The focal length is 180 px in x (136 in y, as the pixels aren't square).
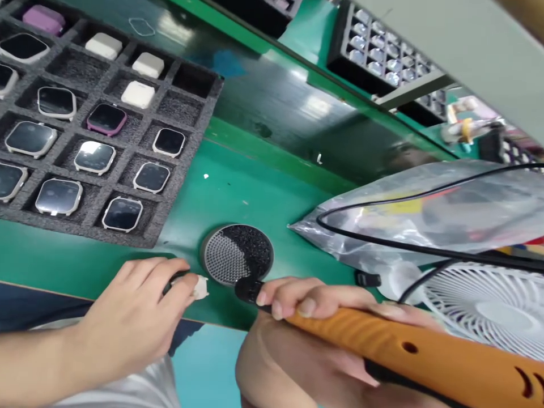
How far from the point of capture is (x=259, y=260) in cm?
29.6

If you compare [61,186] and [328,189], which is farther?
[328,189]

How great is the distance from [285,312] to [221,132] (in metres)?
0.335

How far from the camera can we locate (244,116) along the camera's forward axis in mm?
358

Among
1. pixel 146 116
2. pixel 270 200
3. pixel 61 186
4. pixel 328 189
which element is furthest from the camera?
pixel 328 189

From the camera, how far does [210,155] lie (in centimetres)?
28.9

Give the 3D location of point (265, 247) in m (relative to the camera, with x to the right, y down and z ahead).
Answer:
(-0.010, 0.087, 0.306)

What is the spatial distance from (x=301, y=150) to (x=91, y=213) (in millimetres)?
424

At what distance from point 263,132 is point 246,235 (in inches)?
10.55

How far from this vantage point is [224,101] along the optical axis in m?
0.332

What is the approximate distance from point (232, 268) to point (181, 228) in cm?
10.7

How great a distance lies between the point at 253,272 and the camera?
292mm

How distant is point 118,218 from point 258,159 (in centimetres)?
27.8

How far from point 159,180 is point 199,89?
217mm

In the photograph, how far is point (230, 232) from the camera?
27.5 cm

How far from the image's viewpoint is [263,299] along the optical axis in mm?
193

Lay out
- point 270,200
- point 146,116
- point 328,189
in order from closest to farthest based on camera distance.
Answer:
point 146,116 → point 270,200 → point 328,189

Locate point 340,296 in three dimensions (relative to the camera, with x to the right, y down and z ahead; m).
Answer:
(0.045, 0.093, 0.181)

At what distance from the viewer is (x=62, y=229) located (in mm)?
108

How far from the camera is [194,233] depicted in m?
0.254

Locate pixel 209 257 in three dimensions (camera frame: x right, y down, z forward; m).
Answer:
(-0.081, 0.102, 0.250)

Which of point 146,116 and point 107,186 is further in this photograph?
point 146,116
